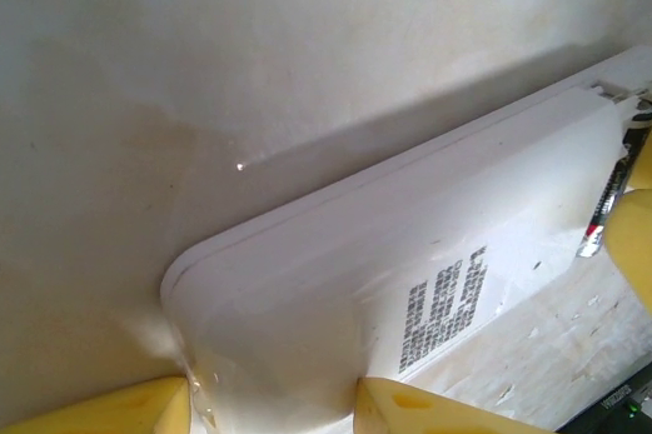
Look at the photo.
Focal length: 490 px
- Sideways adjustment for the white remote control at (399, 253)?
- 2.0 cm right.
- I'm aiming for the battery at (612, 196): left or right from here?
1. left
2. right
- 2.
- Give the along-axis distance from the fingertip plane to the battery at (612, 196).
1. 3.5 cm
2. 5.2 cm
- 1.
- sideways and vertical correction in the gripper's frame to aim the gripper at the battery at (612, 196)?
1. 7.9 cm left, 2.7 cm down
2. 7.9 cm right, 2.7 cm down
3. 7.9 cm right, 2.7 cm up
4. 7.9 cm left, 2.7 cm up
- 3.
